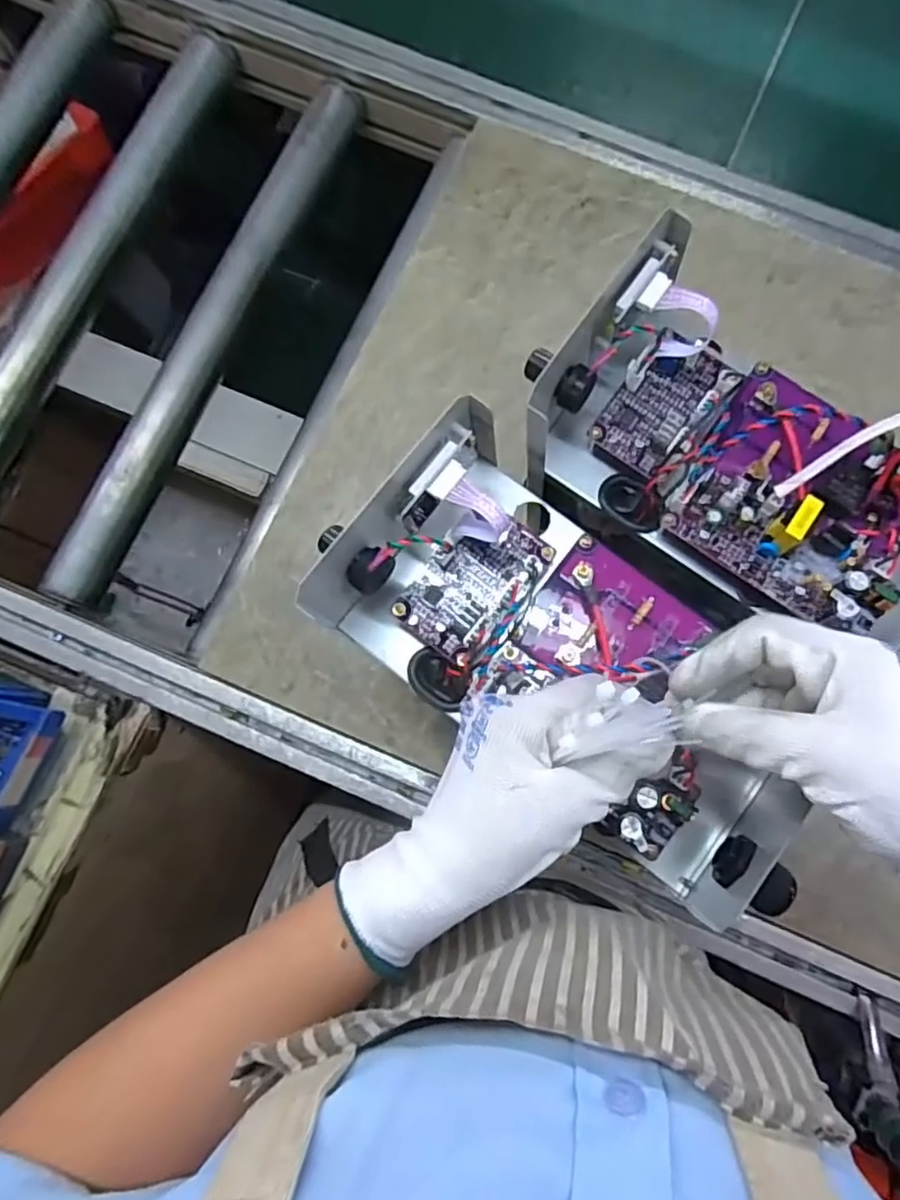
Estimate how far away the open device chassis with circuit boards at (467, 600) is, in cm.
37.8
